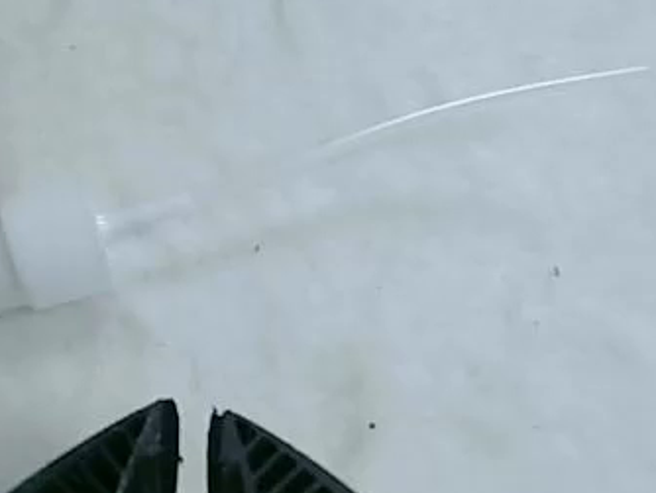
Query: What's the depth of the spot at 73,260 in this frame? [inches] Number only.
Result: 6.9
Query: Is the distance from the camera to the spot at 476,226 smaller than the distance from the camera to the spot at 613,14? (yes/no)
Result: Yes
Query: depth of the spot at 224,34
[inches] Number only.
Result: 8.7
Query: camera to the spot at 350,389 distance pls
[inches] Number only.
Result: 7.2
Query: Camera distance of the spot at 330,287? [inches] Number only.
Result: 7.7
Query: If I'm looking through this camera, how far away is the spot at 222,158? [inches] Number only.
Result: 8.0
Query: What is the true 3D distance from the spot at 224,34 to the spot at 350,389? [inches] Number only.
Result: 3.7
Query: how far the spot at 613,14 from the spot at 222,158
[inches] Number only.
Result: 4.3
